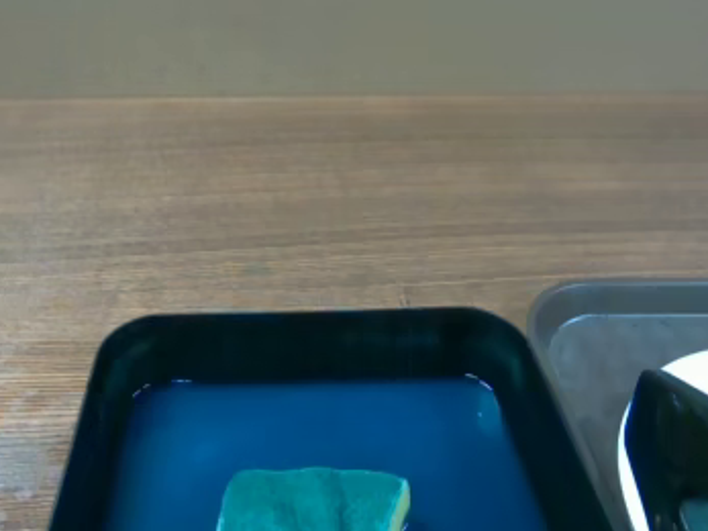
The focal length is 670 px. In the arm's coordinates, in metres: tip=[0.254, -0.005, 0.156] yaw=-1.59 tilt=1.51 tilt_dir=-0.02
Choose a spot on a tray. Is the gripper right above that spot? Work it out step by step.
Tray: at (613, 327)
Spot straight below the gripper: below the image
Offset right in the image ~ 0.168 m
Offset up in the image ~ 0.197 m
Image right, in the arm's axes = (cos(yaw), sin(yaw)) = (cos(-1.59), sin(-1.59)) = (-0.019, -1.000)
Image up, in the arm's axes = (-sin(yaw), cos(yaw)) = (1.000, -0.019)
Move = offset right * image right + offset up * image up = 0.168 * (-0.019, -1.000) + 0.197 * (1.000, -0.019) = (0.194, -0.172) m
New position = tip + move = (0.254, -0.005) + (0.194, -0.172) = (0.448, -0.177) m
Distance to move = sqrt(0.194**2 + (-0.172)**2) = 0.259 m
Lined up (within 0.02 m)? 0.259 >= 0.02, so no
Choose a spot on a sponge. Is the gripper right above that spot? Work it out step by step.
Sponge: at (313, 501)
Spot straight below the gripper: below the image
Offset right in the image ~ 0.008 m
Offset up in the image ~ 0.078 m
Image right, in the arm's axes = (cos(yaw), sin(yaw)) = (cos(-1.59), sin(-1.59)) = (-0.019, -1.000)
Image up, in the arm's axes = (-sin(yaw), cos(yaw)) = (1.000, -0.019)
Move = offset right * image right + offset up * image up = 0.008 * (-0.019, -1.000) + 0.078 * (1.000, -0.019) = (0.078, -0.009) m
New position = tip + move = (0.254, -0.005) + (0.078, -0.009) = (0.332, -0.014) m
Distance to move = sqrt(0.078**2 + (-0.009)**2) = 0.079 m
Lined up (within 0.02 m)? 0.079 >= 0.02, so no
